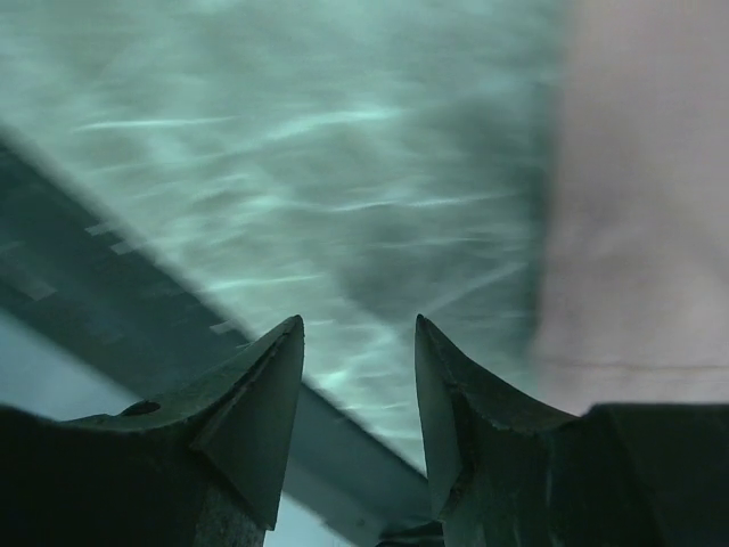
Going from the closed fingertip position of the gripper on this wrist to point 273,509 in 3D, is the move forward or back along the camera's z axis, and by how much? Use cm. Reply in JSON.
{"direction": "back", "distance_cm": 4.1}

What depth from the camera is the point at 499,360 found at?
173 mm

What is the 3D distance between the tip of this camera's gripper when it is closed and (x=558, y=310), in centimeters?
6.8

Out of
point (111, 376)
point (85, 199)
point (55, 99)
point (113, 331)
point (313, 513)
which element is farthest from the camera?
point (313, 513)

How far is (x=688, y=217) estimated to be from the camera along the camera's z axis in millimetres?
117

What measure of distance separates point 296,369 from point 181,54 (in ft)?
0.310

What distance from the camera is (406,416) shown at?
216mm

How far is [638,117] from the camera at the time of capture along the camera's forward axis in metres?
0.104

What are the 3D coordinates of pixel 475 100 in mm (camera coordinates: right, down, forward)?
(25, -42, 110)

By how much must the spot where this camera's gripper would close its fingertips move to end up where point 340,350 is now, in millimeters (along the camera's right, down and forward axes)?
(-9, 15, 43)

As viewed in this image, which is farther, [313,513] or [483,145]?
[313,513]

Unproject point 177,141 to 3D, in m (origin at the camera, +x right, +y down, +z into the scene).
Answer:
(-0.062, -0.041, 0.140)

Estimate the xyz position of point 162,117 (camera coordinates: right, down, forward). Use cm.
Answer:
(-6.5, -4.7, 13.6)

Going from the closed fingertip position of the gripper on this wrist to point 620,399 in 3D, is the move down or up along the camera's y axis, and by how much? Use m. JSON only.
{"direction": "down", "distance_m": 0.031}

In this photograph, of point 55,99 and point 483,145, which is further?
point 55,99

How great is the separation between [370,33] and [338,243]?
0.219 feet

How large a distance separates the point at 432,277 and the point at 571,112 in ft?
0.220

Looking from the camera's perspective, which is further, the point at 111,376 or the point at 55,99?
the point at 111,376

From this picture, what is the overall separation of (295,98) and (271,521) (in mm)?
108

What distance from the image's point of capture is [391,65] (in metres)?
0.110

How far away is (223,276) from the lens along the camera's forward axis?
17.8 centimetres

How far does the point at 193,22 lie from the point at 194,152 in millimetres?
40

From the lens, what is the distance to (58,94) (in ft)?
0.456

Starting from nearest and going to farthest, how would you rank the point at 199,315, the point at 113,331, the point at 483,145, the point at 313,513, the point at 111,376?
the point at 483,145, the point at 199,315, the point at 113,331, the point at 111,376, the point at 313,513

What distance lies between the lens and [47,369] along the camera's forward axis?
269mm

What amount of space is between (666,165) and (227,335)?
0.584 ft

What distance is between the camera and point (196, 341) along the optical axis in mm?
213
